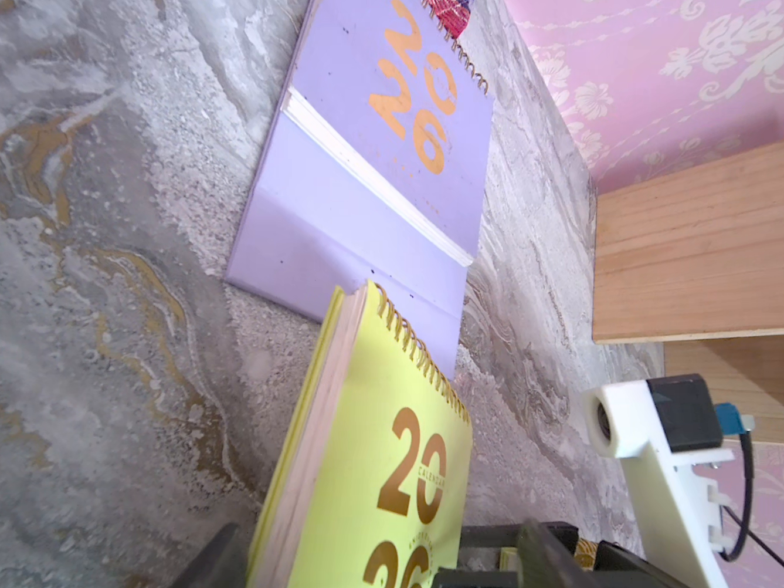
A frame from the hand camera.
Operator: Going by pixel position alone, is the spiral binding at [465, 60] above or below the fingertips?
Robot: above
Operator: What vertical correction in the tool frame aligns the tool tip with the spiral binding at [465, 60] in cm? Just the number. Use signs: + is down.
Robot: -11.4
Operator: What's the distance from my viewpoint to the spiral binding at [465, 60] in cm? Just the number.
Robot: 28.7
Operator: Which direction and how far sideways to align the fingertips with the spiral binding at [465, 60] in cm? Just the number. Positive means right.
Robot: 5.9
